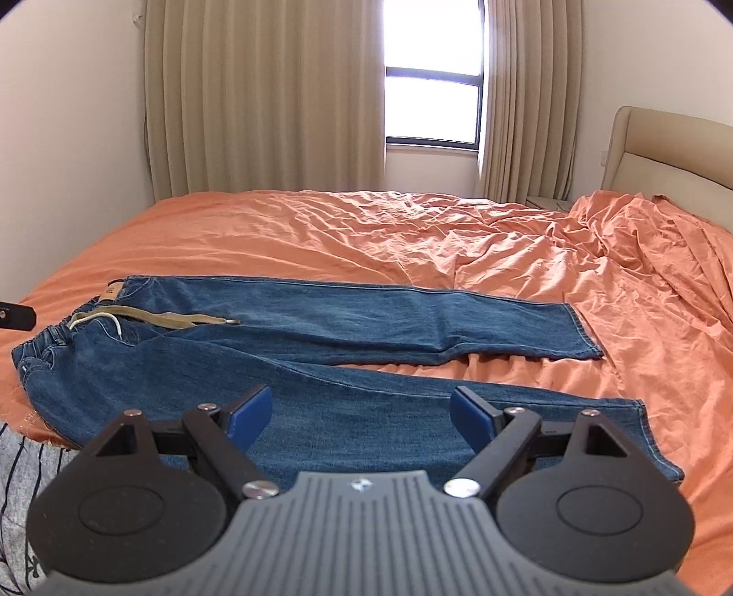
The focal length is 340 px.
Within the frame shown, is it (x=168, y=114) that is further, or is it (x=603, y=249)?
(x=168, y=114)

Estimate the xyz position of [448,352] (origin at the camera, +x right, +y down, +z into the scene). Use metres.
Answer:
(0.123, 0.064, 0.476)

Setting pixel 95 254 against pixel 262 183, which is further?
pixel 262 183

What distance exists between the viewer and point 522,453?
0.071 meters

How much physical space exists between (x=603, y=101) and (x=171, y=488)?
2.103m

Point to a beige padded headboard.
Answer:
(664, 151)

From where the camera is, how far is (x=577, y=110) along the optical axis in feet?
4.753

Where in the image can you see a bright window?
(433, 92)

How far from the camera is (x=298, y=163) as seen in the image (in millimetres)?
1664

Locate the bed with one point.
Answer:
(367, 229)

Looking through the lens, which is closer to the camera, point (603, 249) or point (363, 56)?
point (603, 249)

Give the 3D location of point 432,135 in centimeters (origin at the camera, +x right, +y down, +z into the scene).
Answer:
(41.2, -101.4, 179.5)

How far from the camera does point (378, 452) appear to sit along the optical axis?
332 millimetres

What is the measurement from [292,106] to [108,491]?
6.038 feet

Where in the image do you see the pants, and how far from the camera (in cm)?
[359,412], 37.8 cm

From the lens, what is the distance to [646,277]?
691 mm

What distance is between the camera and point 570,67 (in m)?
1.322

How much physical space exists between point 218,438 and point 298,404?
0.321m

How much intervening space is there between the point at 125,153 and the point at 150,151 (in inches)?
8.47

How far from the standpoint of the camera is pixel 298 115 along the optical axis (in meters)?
1.522

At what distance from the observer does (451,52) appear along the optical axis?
1519 mm
